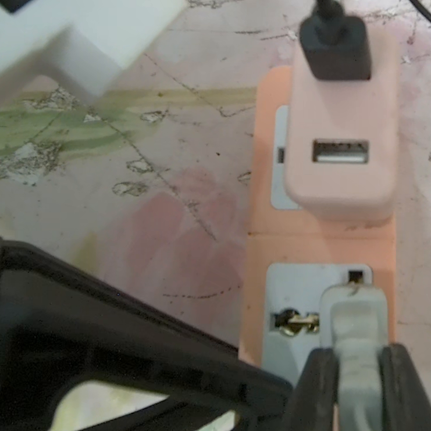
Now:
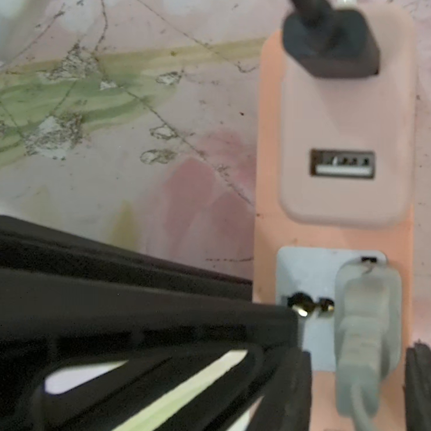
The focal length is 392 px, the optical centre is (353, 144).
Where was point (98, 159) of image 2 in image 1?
[69, 187]
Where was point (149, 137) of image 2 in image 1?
[125, 170]
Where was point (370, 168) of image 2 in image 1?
moved
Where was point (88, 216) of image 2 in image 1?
[48, 243]
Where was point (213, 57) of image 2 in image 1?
[197, 101]
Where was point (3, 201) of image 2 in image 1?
out of view
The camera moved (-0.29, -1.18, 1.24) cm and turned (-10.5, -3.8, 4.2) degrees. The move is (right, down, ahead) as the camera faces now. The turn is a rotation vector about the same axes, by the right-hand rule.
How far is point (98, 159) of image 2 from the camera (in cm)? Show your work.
Match in image 1: (69, 187)
Lens distortion: small
Corrected for the turn = (69, 187) rotated by (10.5, 3.8, -4.2) degrees = (110, 133)
Parallax in y = 133 - 159 = -26 px
Pixels from centre = 133 - 144 = -11 px
Depth = (focal length * move down - pixels from centre * move ahead) / parallax = (392 * (-1.18) - (-11) * 1.24) / (-26) = (-462.56 - (-13.64)) / (-26) = -448.92 / (-26) = 17.3 cm
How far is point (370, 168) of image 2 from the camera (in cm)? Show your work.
Match in image 1: it moved, so can't triangulate
Estimated depth: about 8.8 cm
